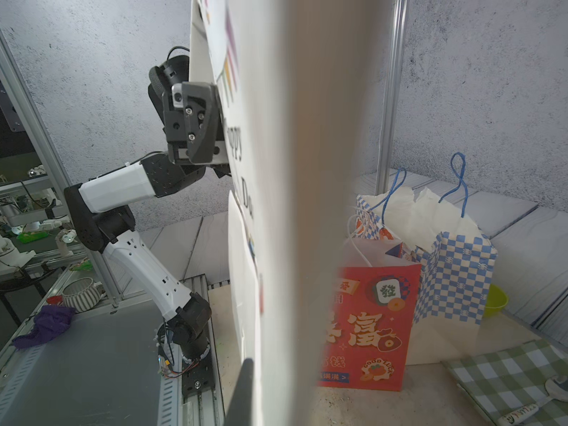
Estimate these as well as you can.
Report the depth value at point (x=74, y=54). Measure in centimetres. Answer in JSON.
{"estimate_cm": 49.1}

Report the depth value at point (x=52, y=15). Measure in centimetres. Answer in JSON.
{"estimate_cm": 46.0}

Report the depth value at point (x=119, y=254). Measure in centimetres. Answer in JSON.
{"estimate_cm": 41.9}

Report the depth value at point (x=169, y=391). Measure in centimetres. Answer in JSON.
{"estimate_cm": 46.2}

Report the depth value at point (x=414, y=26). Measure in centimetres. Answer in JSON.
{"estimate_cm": 72.4}

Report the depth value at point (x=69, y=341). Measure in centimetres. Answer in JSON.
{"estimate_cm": 57.2}

